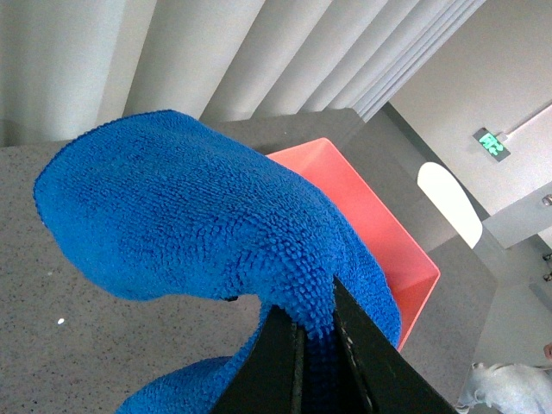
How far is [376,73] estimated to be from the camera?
2.789ft

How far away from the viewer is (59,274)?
0.373 meters

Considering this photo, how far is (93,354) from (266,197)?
33.8 cm

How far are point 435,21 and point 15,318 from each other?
92.2 cm

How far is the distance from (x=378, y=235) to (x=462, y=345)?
297mm

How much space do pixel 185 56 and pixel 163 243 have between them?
47.2 centimetres

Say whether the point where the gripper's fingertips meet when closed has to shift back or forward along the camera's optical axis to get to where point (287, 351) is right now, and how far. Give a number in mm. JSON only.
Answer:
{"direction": "back", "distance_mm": 35}

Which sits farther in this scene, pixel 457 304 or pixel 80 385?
pixel 457 304

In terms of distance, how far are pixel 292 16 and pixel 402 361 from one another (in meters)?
0.558

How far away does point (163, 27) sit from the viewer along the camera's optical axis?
0.457 metres

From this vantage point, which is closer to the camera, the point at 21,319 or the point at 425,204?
the point at 21,319

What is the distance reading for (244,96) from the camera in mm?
644

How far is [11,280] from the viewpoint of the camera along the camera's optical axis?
34.7 centimetres

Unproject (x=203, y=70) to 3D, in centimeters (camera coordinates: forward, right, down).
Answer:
(52.5, -11.0, -21.8)

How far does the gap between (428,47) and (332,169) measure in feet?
1.544

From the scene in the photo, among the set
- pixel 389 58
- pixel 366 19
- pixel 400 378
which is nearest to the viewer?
pixel 400 378

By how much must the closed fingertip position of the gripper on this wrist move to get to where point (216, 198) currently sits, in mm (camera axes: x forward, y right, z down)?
(4, -27, -26)

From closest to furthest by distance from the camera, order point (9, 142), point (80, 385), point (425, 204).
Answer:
point (80, 385) < point (9, 142) < point (425, 204)

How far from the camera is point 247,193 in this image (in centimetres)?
10.5

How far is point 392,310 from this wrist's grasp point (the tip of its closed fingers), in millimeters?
50

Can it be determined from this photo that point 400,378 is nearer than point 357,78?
Yes

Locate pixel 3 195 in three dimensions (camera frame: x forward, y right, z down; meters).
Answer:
(0.392, -0.314, -0.020)

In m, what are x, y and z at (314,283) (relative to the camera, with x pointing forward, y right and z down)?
(0.079, 0.009, 0.016)

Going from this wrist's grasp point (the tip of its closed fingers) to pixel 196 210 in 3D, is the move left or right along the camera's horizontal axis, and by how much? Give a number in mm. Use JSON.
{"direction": "left", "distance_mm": 33}

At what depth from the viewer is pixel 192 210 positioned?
0.341 feet

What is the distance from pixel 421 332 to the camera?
637 millimetres

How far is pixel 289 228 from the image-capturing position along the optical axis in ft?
0.294
